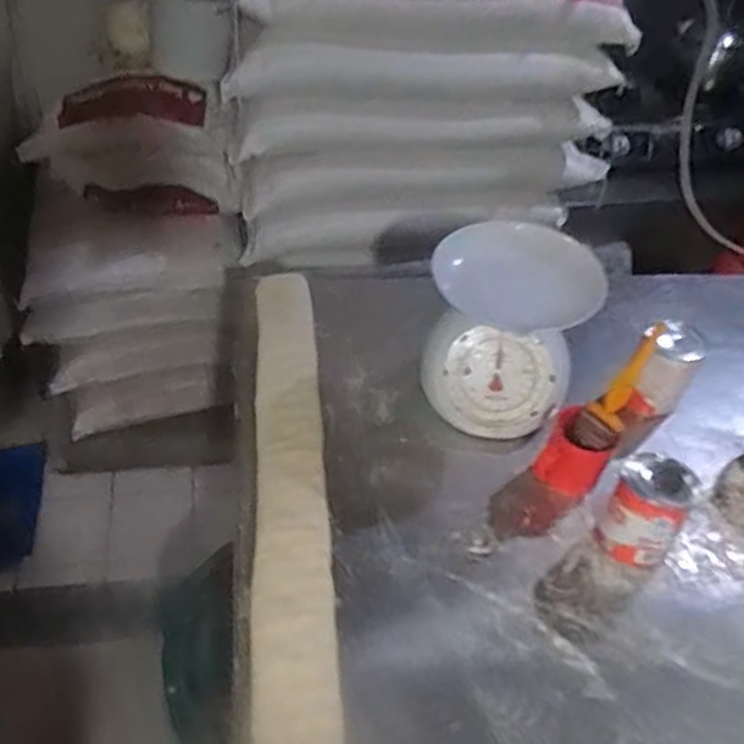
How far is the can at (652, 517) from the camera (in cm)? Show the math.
Edge pixels: (669, 457), (621, 563)
Real size ≈ 12.2 cm
Size in pixels = √((669 − 621)² + (563 − 457)²) = 116 px
Focal length ≈ 760 px
Depth = focal length × real size ÷ size in pixels = 760 × 12.2 ÷ 116 = 79.9 cm
